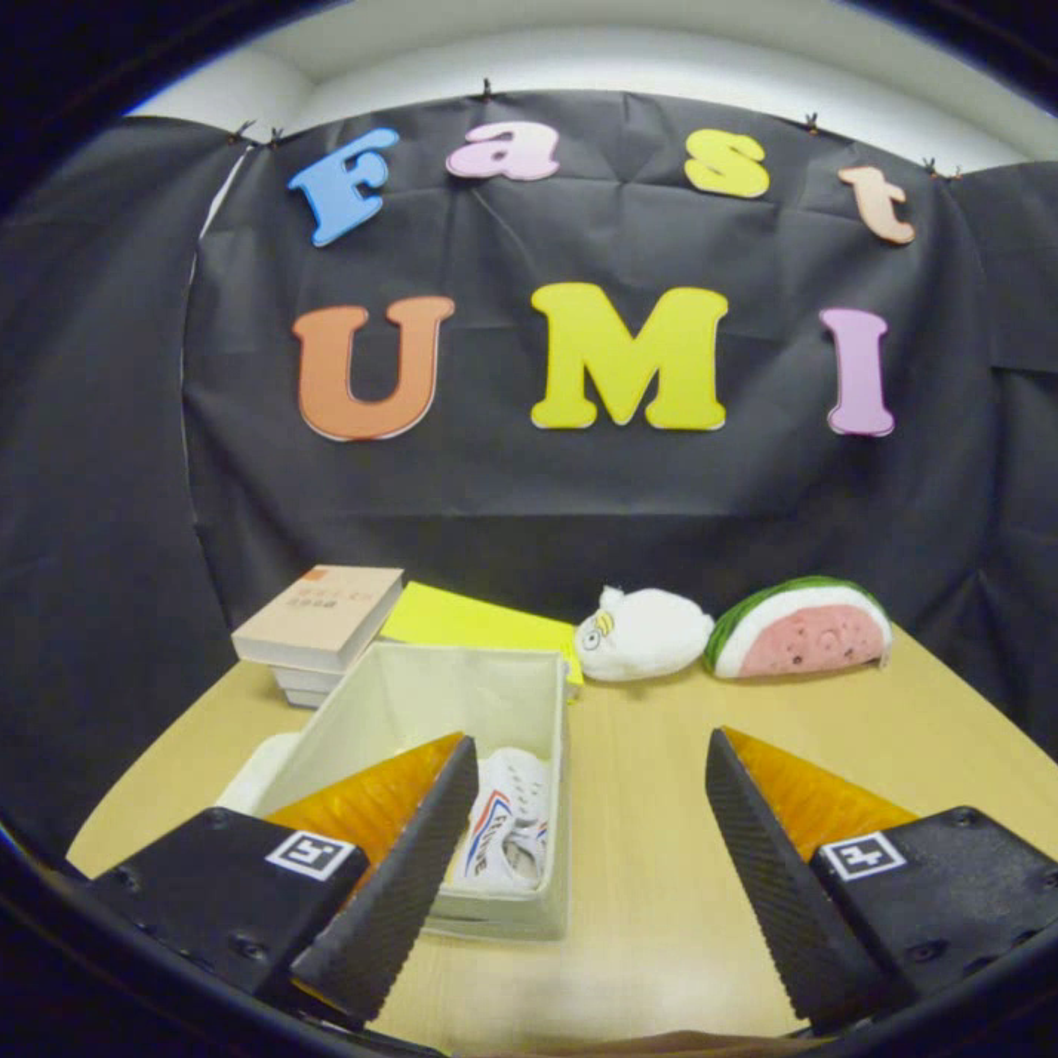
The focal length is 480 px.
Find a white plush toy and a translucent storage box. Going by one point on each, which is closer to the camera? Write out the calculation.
White plush toy: at (646, 631), depth ≈ 60.4 cm
Translucent storage box: at (423, 691), depth ≈ 42.6 cm
Compare the depths: 42.6 < 60.4
Answer: translucent storage box
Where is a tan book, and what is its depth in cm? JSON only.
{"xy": [310, 631], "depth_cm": 48.7}
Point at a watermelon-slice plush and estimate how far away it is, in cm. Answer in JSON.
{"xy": [803, 627], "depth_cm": 60.9}
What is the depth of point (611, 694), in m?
0.60
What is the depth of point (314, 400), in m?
0.72
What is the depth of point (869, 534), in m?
0.91
